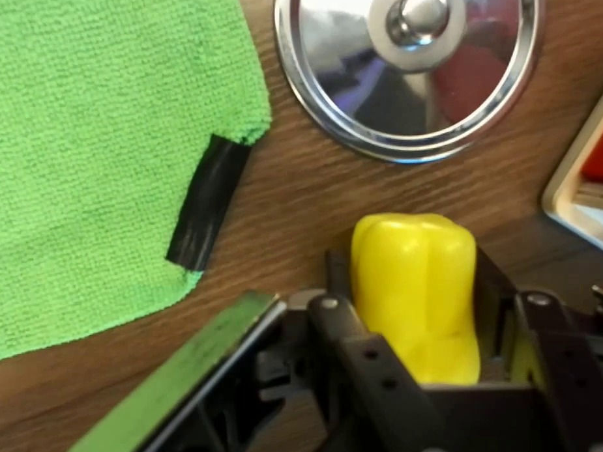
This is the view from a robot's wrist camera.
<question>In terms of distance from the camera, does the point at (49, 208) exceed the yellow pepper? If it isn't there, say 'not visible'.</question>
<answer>Yes.</answer>
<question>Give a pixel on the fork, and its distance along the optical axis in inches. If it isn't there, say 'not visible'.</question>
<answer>not visible</answer>
